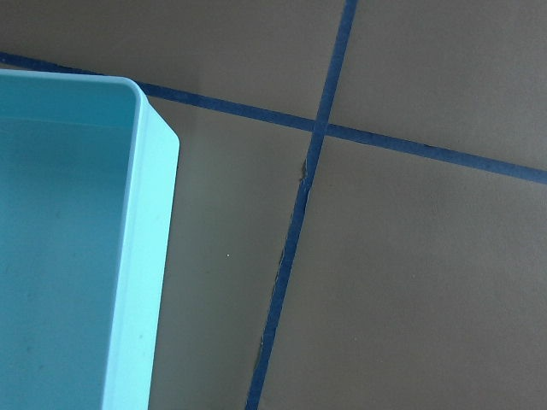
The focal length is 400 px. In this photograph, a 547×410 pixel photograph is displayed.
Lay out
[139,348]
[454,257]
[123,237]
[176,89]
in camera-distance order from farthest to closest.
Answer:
[176,89] → [454,257] → [139,348] → [123,237]

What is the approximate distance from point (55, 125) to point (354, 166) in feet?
0.849

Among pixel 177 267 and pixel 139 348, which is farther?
pixel 177 267

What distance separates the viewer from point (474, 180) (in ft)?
1.045

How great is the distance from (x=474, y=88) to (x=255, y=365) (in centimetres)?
28.8

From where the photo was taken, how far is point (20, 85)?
0.258 m

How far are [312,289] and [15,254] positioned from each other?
256 millimetres

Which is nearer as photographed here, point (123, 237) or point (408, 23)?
point (123, 237)

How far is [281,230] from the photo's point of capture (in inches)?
12.90

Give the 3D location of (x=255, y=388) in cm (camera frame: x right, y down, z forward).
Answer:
(-1.6, 15.1, 32.4)

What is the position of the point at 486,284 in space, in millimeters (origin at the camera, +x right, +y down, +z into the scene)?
(169, 64, 315)

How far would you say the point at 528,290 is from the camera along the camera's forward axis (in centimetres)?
31.2

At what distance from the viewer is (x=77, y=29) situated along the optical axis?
0.349m

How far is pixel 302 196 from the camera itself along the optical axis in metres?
0.328

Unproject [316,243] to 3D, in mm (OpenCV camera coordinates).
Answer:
(35, 33, 325)

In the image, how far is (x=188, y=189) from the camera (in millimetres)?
335

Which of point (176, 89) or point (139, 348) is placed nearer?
point (139, 348)

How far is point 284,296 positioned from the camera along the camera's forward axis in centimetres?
32.5

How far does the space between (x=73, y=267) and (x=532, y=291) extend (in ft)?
1.236

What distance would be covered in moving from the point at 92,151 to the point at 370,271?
255 millimetres

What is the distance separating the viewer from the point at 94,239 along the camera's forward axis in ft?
1.101

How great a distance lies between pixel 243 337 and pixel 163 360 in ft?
0.229

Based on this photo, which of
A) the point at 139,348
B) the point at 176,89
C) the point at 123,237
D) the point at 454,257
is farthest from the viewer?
the point at 176,89
